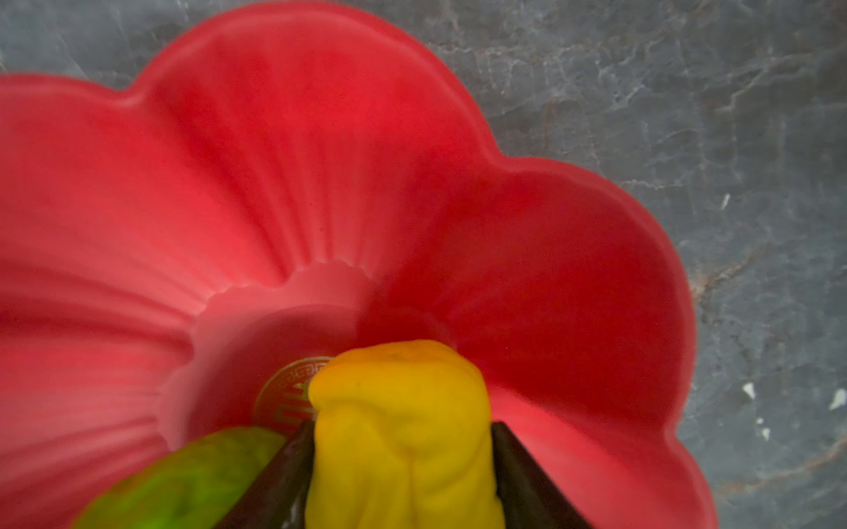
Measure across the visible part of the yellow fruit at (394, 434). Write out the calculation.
Physical size ≈ 4.6 cm
Edges: (314, 434), (491, 434)
Apparent size = 491 - 314 = 177 px
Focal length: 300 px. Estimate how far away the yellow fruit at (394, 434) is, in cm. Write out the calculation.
Depth = focal length × physical size / apparent size = 300 × 4.6 / 177 = 7.8 cm
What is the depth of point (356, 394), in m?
0.078
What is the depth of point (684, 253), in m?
0.131
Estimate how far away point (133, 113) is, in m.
0.069
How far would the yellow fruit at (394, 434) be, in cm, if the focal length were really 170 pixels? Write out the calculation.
Depth = focal length × physical size / apparent size = 170 × 4.6 / 177 = 4.4 cm
